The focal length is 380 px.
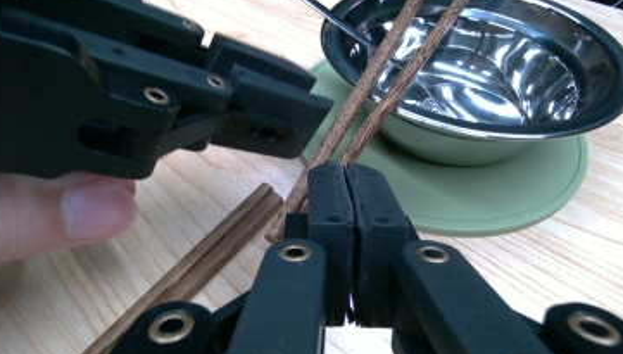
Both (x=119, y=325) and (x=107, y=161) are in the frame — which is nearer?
(x=107, y=161)

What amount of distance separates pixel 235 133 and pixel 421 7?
6.37 inches

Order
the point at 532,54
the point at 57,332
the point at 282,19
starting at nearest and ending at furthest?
the point at 57,332 < the point at 532,54 < the point at 282,19

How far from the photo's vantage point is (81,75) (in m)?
0.072

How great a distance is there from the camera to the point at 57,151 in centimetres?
8.2

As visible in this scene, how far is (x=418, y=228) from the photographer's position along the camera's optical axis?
0.543 ft

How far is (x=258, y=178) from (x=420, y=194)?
78 millimetres

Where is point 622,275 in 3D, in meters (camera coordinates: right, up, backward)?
(0.128, -0.040, -0.152)

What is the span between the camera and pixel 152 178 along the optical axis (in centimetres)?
18.6

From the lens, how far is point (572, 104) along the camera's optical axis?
0.558 feet

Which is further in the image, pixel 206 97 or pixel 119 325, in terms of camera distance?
pixel 119 325

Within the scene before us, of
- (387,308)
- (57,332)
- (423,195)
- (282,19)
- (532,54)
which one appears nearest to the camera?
(387,308)

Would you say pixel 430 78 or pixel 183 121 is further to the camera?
pixel 430 78

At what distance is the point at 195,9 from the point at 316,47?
4.47 inches

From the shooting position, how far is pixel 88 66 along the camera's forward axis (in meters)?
0.073

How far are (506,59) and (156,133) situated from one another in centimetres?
19.8

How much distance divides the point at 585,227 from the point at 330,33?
146 millimetres

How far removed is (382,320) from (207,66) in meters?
0.093

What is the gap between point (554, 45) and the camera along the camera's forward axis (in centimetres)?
19.5

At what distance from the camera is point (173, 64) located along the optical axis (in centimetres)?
9.2

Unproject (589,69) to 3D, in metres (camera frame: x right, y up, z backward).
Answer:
(0.131, 0.050, -0.176)

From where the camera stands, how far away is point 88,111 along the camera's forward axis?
0.077 m

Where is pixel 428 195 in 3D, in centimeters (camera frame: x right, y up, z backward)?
(5.4, -0.9, -17.3)
